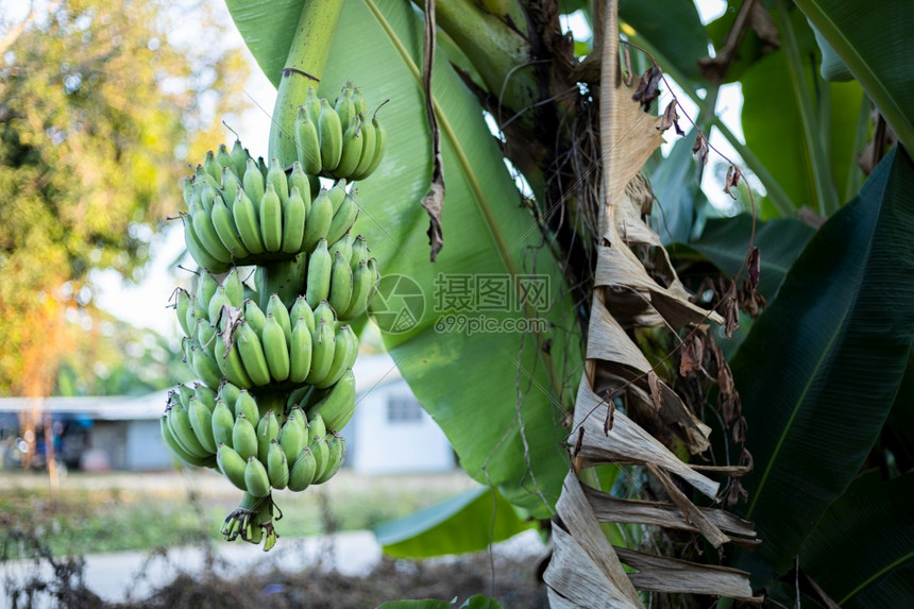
So how far away from us is the green banana located at <329, 136> in this picture?
[A] 618 cm
[B] 137 cm
[C] 1313 cm
[D] 290 cm
B
How far back from the lens is the unripe banana located at <271, 219>?
[A] 32 cm
[B] 16 cm
[C] 125 cm
[D] 63 cm
C
Determine the physical width of the green banana located at <329, 136>. (Unit: centimeters)
3 cm
How far from the green banana located at <329, 136> is the unripe banana located at <271, 219>?
[A] 19 cm
[B] 9 cm
[C] 13 cm
A
How far does the green banana located at <329, 136> extend at its longest?
[A] 11 cm
[B] 18 cm
A
What is the longest dimension of the unripe banana located at <271, 219>?
[A] 4 cm
[B] 9 cm
[C] 15 cm
[D] 6 cm
B
What's the grasp width for the unripe banana located at <271, 219> in centimeters?
3 cm
